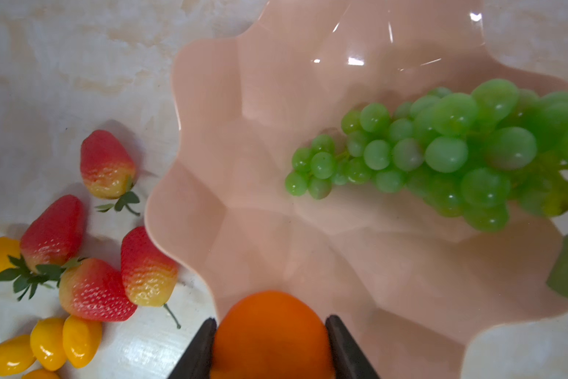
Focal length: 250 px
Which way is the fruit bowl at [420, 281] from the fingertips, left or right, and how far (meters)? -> Looks like 0.102 m right.
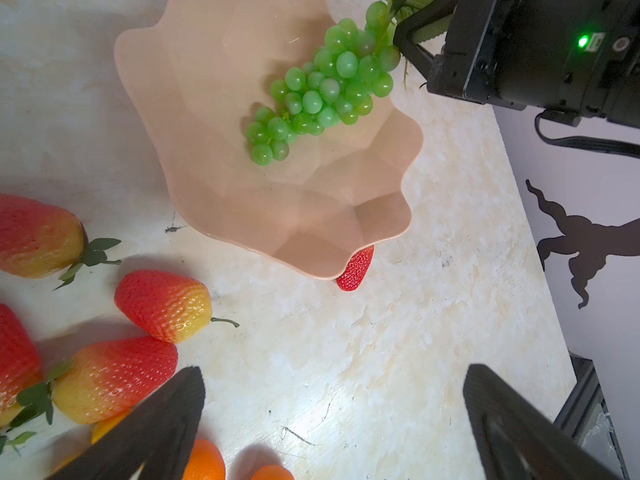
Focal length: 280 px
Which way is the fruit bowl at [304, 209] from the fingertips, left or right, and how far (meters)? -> Looks like 0.024 m left.
